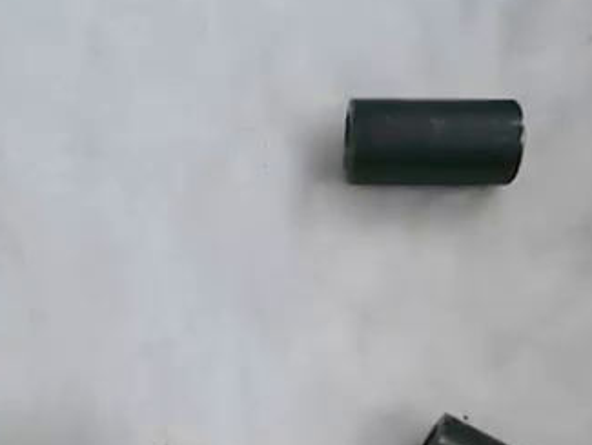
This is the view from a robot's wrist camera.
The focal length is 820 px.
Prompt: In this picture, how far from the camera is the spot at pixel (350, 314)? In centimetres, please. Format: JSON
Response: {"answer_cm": 16.8}

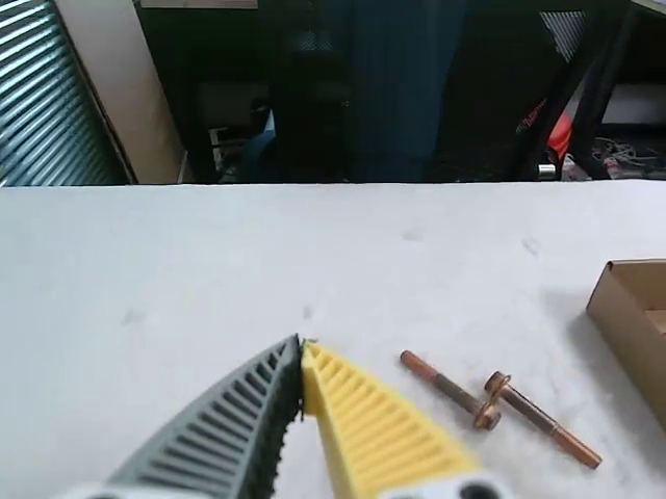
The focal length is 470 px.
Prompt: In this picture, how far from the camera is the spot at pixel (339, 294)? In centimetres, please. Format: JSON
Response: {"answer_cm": 39.0}

